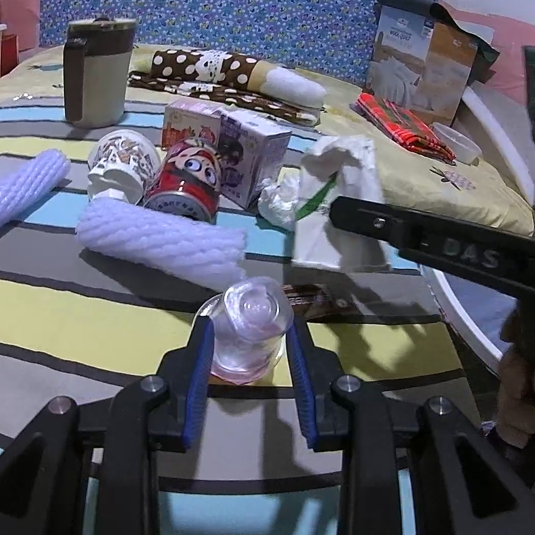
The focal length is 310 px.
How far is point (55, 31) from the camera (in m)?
1.005
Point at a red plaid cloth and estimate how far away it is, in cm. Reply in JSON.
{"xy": [405, 128], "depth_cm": 83.2}
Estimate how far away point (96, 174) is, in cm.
21.4
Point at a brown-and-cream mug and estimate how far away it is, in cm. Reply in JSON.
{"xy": [96, 72], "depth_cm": 28.7}
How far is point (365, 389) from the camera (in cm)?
7.1
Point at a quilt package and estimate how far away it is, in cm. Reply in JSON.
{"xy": [420, 62], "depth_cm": 94.2}
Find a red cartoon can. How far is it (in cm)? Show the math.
Position in the image: (187, 179)
Endpoints: (160, 170), (220, 184)
Apparent size = sqrt((220 - 160)^2 + (184 - 170)^2) = 62 px
Physical size: about 4.3 cm
Distance from the camera = focal length * physical size / apparent size = 310 * 4.3 / 62 = 21.5 cm
